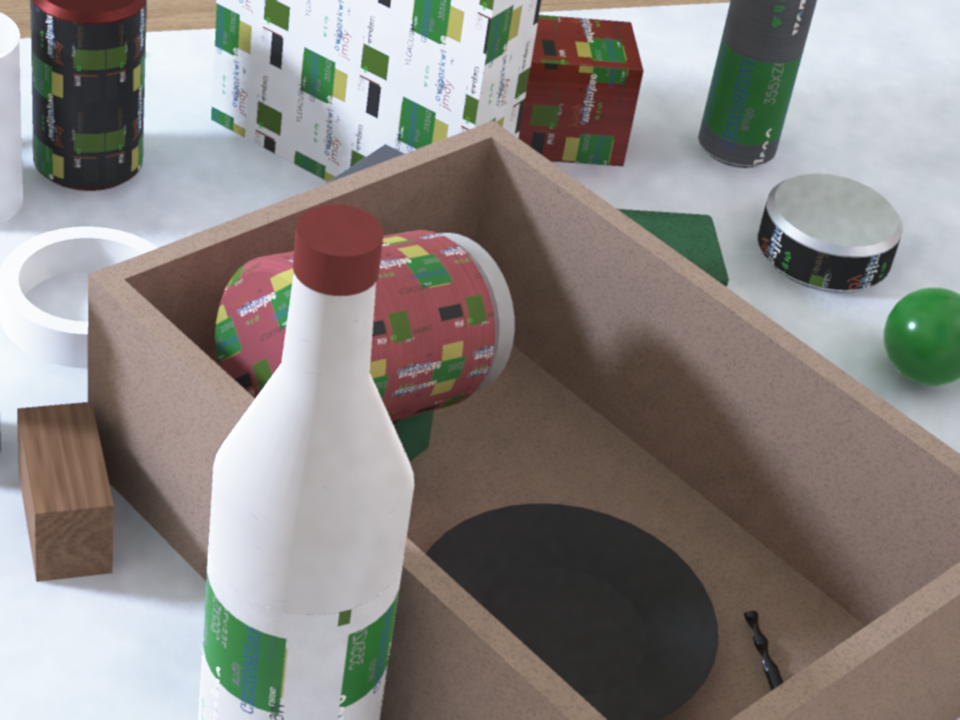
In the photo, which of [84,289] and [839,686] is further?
[84,289]

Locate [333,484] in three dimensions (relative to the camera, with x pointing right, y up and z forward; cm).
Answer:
(-5.3, -4.5, 70.7)

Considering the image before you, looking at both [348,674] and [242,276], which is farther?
[242,276]

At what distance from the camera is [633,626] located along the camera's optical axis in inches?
37.40

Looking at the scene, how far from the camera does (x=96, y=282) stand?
0.92m

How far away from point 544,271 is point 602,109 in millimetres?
214

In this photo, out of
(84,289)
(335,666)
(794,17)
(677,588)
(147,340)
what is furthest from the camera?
(794,17)

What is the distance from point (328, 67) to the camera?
1170 millimetres

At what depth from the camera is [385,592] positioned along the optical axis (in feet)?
2.46

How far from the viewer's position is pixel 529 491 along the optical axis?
1.02 meters

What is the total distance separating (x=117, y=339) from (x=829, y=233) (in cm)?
46.7

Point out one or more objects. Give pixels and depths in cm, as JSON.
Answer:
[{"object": "plate", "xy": [590, 602], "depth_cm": 95.9}, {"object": "block", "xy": [65, 491], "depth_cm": 91.6}]

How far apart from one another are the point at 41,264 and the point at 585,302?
30.7 centimetres

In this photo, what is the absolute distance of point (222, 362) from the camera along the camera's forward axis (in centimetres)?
92.8

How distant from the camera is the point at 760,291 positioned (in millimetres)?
1189

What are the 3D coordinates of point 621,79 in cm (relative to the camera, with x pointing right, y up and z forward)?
(8.9, 17.6, 123.2)

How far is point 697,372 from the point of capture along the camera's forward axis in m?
1.00

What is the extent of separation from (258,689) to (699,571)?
301 mm
